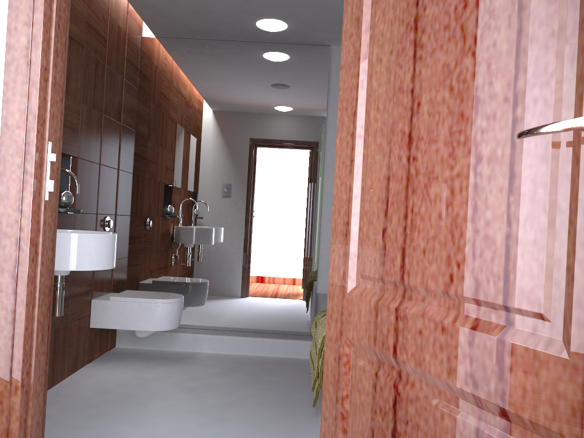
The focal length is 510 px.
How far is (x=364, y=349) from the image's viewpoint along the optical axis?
38.8 inches

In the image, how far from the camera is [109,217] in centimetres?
342

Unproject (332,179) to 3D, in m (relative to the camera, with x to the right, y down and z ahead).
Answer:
(0.31, -0.30, 3.83)

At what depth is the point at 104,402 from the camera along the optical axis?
2.58m

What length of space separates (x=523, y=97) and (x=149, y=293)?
3105 mm

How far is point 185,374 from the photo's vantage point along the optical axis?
3.11 meters

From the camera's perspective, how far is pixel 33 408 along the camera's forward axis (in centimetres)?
118

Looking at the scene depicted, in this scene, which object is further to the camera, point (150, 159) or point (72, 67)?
point (150, 159)

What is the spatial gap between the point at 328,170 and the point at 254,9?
1.25 m

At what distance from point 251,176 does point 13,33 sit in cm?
269

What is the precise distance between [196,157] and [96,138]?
2.75ft

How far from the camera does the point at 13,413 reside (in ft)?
3.73

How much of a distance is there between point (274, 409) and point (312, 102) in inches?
87.7

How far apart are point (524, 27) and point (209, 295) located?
11.1 ft

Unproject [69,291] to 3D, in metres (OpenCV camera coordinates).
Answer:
(-1.27, 0.42, 2.89)

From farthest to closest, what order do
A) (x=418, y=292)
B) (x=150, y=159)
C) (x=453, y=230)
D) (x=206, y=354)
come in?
(x=150, y=159) → (x=206, y=354) → (x=418, y=292) → (x=453, y=230)

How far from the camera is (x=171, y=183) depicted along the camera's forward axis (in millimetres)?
3824

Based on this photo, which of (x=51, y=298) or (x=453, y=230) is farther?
(x=51, y=298)

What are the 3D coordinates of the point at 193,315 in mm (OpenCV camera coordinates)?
(-742, 724, 3813)

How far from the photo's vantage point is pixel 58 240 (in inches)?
87.1

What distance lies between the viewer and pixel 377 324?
940 millimetres

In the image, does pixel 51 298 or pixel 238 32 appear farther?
pixel 238 32

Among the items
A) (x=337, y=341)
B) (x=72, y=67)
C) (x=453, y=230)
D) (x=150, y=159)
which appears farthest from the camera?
(x=150, y=159)
